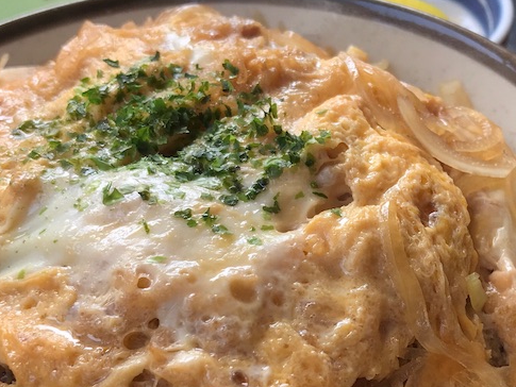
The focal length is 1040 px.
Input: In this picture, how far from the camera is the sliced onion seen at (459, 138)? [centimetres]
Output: roughly 24.6 cm
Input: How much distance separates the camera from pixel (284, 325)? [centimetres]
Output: roughly 20.2 cm
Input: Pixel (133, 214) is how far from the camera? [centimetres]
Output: roughly 21.3 cm
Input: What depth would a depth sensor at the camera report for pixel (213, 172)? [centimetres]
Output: roughly 22.3 cm
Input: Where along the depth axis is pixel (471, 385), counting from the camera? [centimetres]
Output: roughly 21.4 cm
